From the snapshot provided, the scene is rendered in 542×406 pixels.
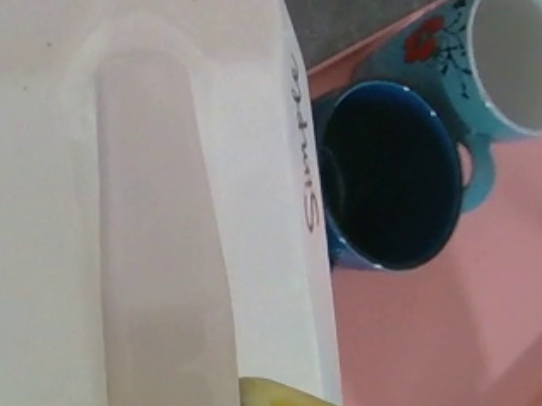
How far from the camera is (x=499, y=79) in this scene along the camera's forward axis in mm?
357

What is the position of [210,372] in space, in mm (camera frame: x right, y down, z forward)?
(-7, 18, 74)

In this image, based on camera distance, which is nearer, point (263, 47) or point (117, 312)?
point (117, 312)

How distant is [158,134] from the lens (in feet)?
0.29

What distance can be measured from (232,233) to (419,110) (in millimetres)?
239

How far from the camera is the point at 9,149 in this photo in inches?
4.10

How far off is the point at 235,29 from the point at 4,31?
40 mm

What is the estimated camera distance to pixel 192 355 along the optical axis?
74 millimetres

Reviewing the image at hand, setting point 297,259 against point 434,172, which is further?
point 434,172

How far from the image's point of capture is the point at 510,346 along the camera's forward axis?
47.9 centimetres

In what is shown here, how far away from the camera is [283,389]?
0.09 meters

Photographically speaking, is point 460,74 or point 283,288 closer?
point 283,288

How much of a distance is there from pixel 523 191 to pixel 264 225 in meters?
0.42

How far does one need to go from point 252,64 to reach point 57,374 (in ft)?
0.20

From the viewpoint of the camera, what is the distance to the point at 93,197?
0.349ft

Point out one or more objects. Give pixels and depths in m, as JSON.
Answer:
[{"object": "floral mug", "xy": [520, 55], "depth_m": 0.365}]

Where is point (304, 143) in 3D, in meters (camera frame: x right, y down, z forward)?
(0.006, -0.011, 0.129)

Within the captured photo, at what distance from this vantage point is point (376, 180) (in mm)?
379
